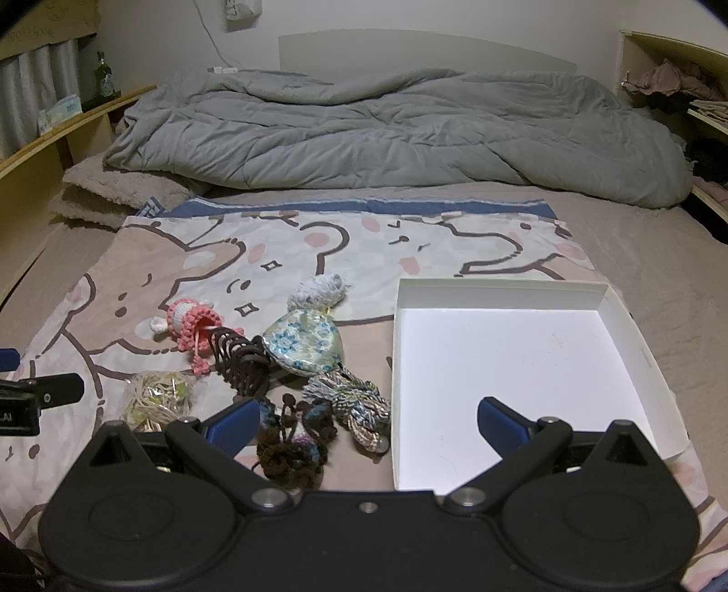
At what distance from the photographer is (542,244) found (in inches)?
21.35

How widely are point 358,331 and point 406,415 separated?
5.24 inches

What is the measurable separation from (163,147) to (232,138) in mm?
180

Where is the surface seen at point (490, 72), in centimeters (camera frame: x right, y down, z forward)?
(40.1, -82.1, 87.1)

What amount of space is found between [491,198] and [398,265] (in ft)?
1.168

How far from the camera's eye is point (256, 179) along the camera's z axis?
746 mm

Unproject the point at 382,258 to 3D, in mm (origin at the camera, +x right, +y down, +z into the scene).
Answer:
(18, -92, 534)

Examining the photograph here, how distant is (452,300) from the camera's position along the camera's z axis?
43.7 cm

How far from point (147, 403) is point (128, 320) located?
0.226 meters

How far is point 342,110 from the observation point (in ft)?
2.863

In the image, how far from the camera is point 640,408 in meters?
0.309

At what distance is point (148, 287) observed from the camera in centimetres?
50.8

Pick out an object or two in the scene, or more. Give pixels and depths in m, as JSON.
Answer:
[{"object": "empty white box", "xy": [514, 364], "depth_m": 0.375}]

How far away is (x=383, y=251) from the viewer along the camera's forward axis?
21.54 inches

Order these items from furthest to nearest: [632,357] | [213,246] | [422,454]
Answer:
[213,246], [632,357], [422,454]

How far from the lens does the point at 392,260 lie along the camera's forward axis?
53.1 cm

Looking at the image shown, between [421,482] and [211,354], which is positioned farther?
[211,354]

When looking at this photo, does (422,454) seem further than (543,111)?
No
